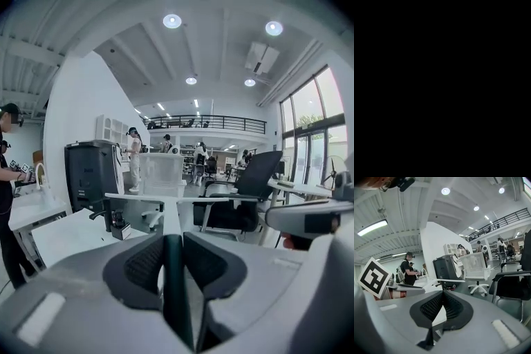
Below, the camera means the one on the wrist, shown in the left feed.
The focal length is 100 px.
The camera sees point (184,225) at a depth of one hundred twenty-six centimetres.
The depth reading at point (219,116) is four hundred eighty centimetres.
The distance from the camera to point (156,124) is six hundred five centimetres.
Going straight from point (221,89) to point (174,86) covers two hundred forty-five centimetres.
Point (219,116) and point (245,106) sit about one hundred fifty-seven centimetres from each other.
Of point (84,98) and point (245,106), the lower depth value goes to point (84,98).
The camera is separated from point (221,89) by four hundred twenty-nine centimetres.
